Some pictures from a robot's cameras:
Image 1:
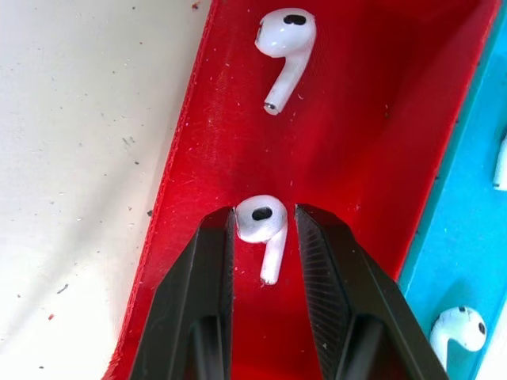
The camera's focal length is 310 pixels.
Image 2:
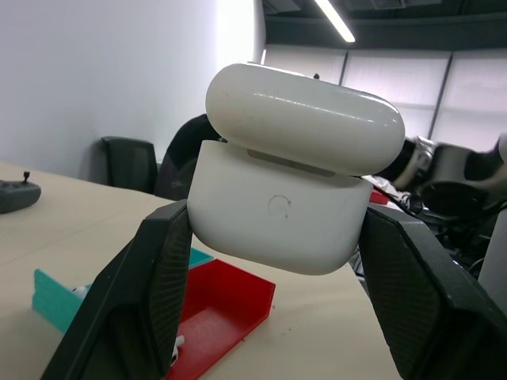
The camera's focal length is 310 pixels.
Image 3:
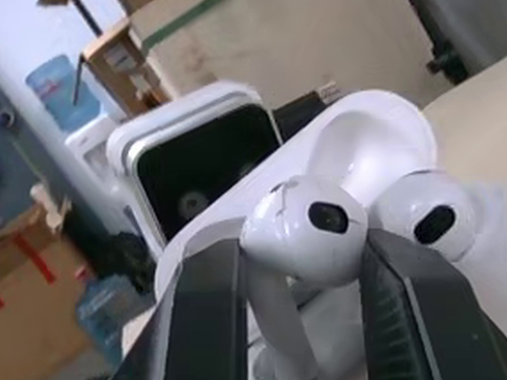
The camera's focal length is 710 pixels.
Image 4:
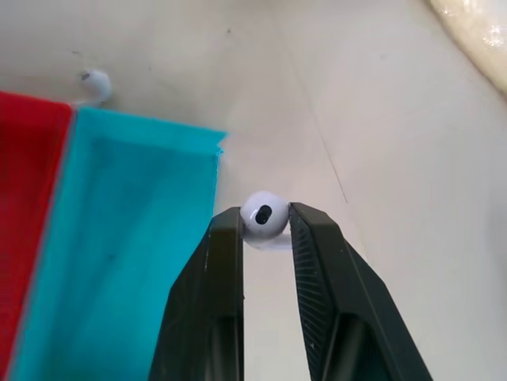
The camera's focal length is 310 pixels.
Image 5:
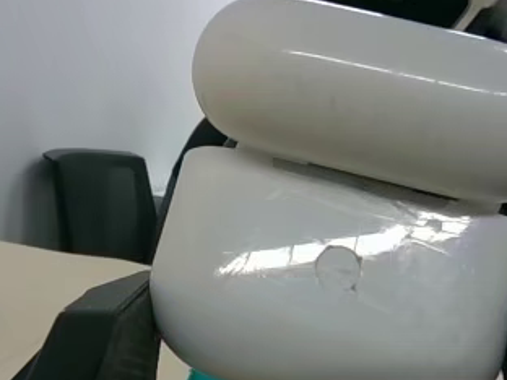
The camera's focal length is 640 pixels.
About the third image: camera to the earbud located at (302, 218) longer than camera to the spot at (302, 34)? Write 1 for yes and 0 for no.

0

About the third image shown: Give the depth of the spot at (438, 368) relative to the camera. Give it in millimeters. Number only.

66

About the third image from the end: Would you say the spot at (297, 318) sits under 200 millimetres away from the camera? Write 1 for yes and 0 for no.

1

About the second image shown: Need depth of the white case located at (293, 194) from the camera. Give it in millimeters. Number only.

86

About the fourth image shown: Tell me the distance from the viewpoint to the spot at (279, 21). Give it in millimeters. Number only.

277

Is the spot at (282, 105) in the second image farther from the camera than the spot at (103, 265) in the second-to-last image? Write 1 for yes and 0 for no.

0

